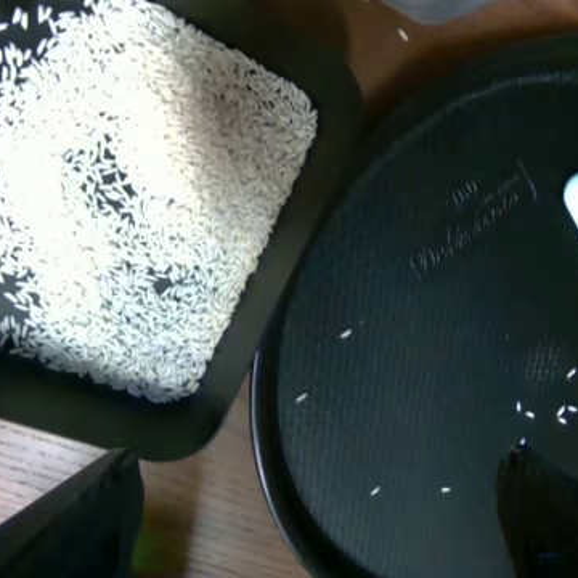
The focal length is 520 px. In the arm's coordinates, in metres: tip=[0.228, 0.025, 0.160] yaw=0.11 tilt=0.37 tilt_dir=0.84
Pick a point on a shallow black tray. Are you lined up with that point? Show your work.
Shallow black tray: at (288, 305)
Where the gripper would land: (226, 290)
Error right in the picture ≈ 0.031 m
Error up in the picture ≈ -0.009 m
Picture right, in the arm's axes = (cos(yaw), sin(yaw)) = (cos(0.11), sin(0.11)) = (0.994, 0.110)
Picture up, in the arm's axes = (-sin(yaw), cos(yaw)) = (-0.110, 0.994)
Move = error right × picture right + error up × picture up = 0.031 × (0.994, 0.110) + (-0.009) × (-0.110, 0.994) = (0.032, -0.006) m
New position = tip + move = (0.228, 0.025) + (0.032, -0.006) = (0.260, 0.019) m
Length of the move = √(0.032² + (-0.006)²) = 0.033 m
Lined up (within 0.02 m)? 0.033 ≥ 0.02, so no
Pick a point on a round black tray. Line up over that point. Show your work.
Round black tray: at (447, 323)
Where the gripper would land: (226, 290)
Error right in the picture ≈ 0.121 m
Error up in the picture ≈ -0.024 m
Picture right, in the arm's axes = (cos(yaw), sin(yaw)) = (cos(0.11), sin(0.11)) = (0.994, 0.110)
Picture up, in the arm's axes = (-sin(yaw), cos(yaw)) = (-0.110, 0.994)
Move = error right × picture right + error up × picture up = 0.121 × (0.994, 0.110) + (-0.024) × (-0.110, 0.994) = (0.123, -0.011) m
New position = tip + move = (0.228, 0.025) + (0.123, -0.011) = (0.351, 0.014) m
Length of the move = √(0.123² + (-0.011)²) = 0.123 m
Lined up before the move (within 0.02 m)? 0.123 ≥ 0.02, so no
